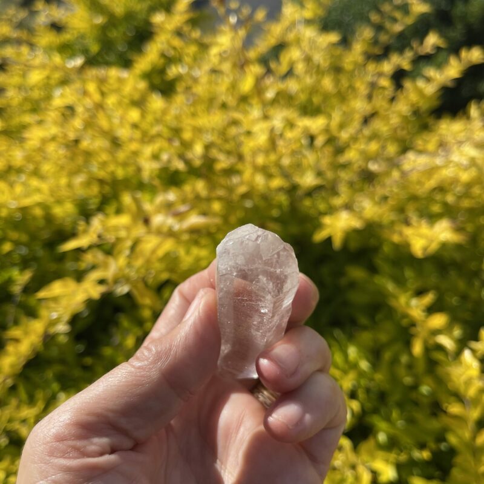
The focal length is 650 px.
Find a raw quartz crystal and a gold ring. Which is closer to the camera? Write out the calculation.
Raw quartz crystal: pixel (253, 295), depth ≈ 17.8 cm
Gold ring: pixel (264, 394), depth ≈ 21.9 cm
Depths: 17.8 < 21.9
Closer to the camera: raw quartz crystal
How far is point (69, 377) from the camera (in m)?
0.267
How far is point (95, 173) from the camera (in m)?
0.295
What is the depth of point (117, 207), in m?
0.301
